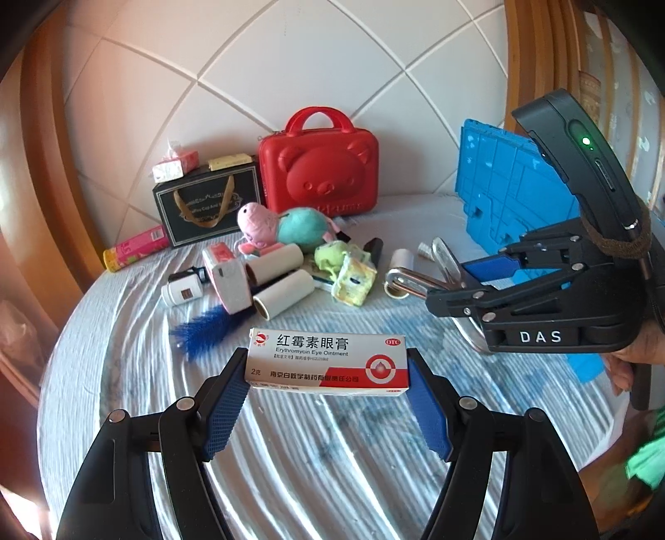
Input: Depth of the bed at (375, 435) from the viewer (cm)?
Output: Approximately 27.3cm.
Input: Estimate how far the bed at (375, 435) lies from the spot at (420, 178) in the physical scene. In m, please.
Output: approx 0.832m
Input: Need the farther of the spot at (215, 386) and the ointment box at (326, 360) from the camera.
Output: The ointment box at (326, 360), it's more distant.
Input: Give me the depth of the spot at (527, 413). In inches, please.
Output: About 2.4in.
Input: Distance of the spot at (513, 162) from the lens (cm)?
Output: Somewhere near 34.2cm.
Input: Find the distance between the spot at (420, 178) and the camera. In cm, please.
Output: That's 82.0cm.
